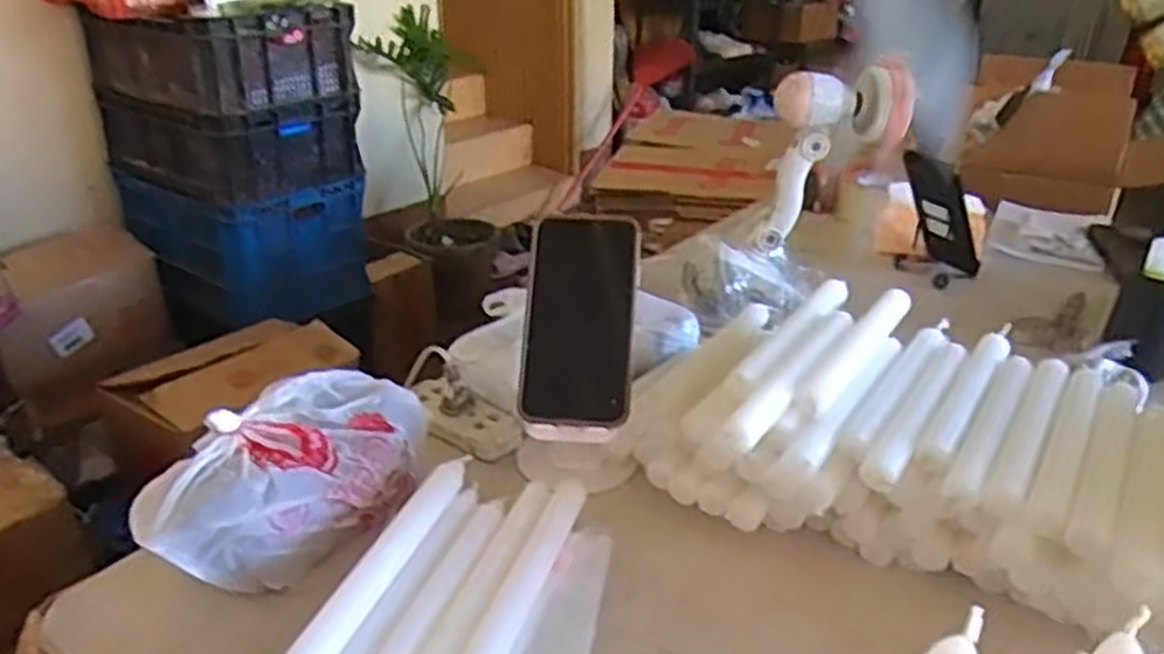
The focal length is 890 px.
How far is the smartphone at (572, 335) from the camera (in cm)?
65.3
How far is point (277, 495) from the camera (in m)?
0.568
